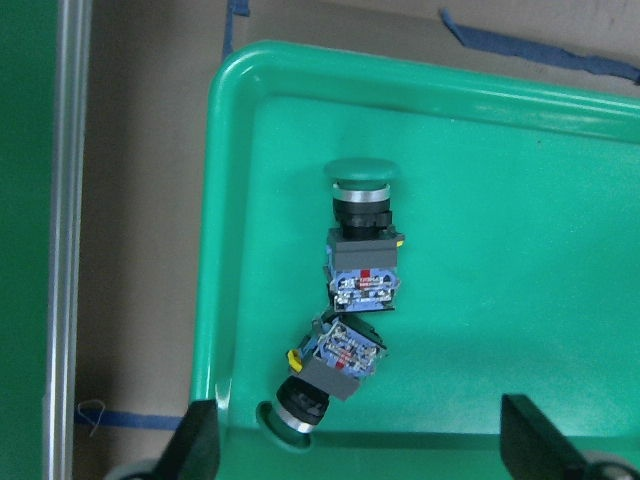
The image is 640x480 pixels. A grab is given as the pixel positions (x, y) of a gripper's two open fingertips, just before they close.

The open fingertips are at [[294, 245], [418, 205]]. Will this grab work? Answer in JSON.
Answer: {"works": true}

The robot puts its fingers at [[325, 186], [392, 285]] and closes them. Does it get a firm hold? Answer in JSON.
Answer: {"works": false, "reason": "too_narrow"}

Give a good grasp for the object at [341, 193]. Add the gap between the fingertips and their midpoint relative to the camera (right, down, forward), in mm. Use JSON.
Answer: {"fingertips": [[305, 233], [414, 228]], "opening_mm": 60, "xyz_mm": [21, -5, 251]}

